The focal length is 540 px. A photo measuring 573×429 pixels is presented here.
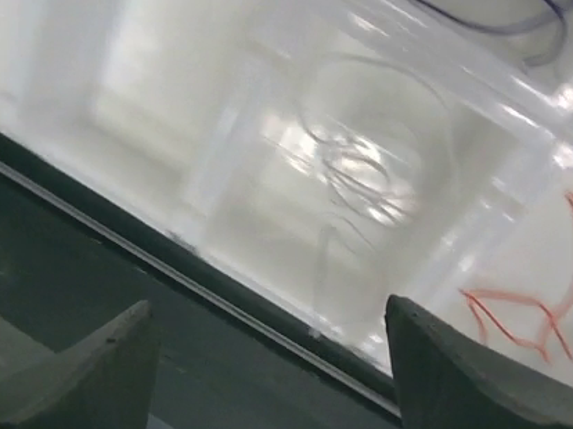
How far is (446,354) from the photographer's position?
9.8 cm

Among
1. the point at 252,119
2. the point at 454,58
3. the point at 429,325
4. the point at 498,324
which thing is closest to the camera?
the point at 429,325

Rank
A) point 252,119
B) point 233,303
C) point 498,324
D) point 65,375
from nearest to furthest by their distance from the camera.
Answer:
point 65,375
point 252,119
point 498,324
point 233,303

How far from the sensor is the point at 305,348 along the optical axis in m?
0.399

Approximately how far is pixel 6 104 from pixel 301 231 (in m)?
0.185

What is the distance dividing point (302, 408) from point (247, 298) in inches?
3.90

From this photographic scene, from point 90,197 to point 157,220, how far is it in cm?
9.7

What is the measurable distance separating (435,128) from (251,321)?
0.627ft

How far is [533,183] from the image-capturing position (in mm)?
228

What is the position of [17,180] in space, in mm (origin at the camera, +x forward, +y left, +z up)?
(408, 205, 26)

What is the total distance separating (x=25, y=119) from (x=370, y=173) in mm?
199

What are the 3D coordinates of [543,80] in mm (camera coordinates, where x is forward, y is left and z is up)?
(215, -100, 52)

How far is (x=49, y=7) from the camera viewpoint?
0.874 ft

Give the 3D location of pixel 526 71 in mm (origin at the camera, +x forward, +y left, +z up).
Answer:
(215, -94, 56)

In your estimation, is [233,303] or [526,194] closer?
[526,194]

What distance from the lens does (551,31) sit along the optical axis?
0.883 feet

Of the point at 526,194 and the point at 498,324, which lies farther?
the point at 498,324

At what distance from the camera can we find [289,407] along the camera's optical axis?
40.8 cm

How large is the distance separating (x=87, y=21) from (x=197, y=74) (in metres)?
0.067

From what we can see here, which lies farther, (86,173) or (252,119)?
(86,173)

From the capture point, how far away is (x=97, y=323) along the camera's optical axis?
43.0cm

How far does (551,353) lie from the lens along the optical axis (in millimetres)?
332

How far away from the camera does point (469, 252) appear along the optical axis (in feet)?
0.806
